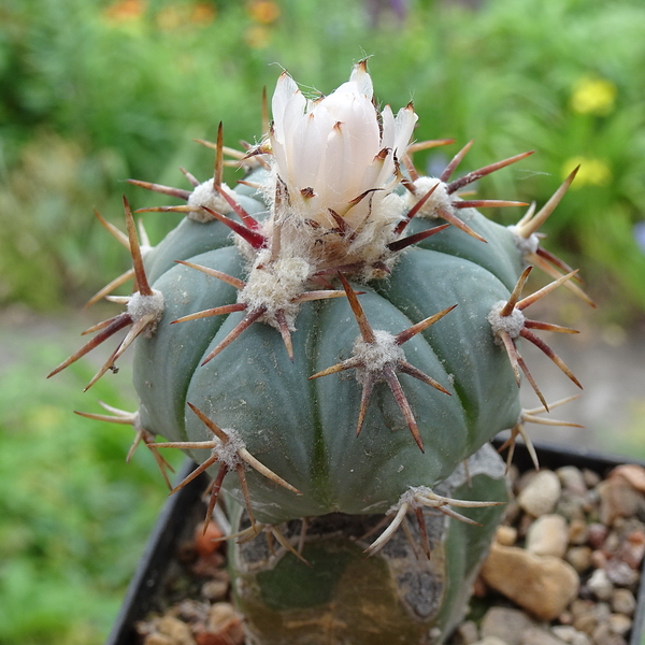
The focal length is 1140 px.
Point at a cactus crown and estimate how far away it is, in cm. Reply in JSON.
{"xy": [343, 306], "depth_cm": 15.6}
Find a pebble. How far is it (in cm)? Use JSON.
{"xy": [531, 579], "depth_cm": 22.2}
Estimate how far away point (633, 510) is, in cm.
24.5
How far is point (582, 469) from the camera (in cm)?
26.0
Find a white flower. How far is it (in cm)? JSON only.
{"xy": [338, 152], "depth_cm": 14.7}
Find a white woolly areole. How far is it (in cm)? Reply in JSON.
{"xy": [275, 285], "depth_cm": 15.2}
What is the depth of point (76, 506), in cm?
31.1
